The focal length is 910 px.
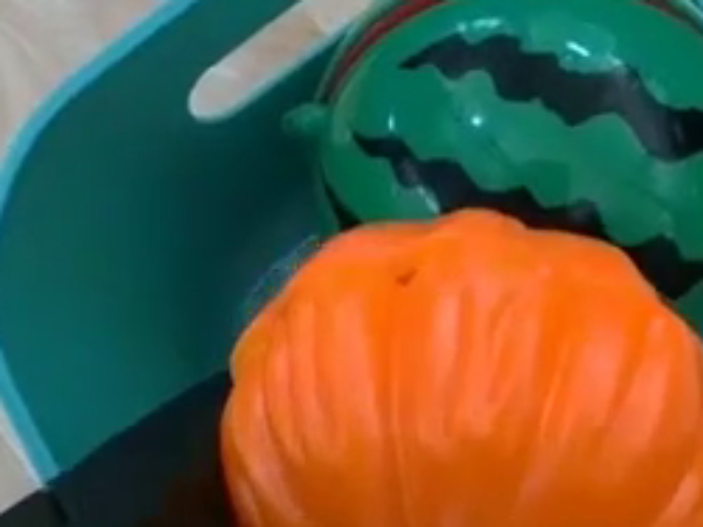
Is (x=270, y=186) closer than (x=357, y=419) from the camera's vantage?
No

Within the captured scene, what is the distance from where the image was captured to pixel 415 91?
0.328 feet

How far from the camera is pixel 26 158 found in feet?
0.344

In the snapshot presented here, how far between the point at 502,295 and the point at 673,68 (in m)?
0.040

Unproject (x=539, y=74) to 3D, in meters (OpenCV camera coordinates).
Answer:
(0.020, -0.020, 0.096)

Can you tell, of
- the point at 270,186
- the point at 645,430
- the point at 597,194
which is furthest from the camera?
the point at 270,186

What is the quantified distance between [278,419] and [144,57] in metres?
0.050

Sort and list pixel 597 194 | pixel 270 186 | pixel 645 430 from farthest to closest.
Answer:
pixel 270 186, pixel 597 194, pixel 645 430

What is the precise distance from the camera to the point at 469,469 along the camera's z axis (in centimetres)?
7.2

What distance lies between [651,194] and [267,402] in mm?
47

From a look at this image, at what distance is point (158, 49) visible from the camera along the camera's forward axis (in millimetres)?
106

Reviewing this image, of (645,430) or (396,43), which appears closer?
(645,430)

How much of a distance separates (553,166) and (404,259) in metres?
0.024

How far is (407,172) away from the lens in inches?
3.92

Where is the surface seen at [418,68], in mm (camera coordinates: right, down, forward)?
(8, -21, 100)

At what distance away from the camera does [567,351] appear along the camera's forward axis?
0.073 meters

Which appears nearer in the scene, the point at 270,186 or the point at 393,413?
the point at 393,413

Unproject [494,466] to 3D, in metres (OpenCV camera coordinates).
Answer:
(0.011, 0.016, 0.071)

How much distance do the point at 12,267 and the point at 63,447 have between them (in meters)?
0.022

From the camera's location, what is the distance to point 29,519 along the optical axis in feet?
0.234

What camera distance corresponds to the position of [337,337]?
7.7cm

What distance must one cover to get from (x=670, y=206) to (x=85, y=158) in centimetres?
6.9

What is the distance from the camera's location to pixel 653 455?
2.81 inches
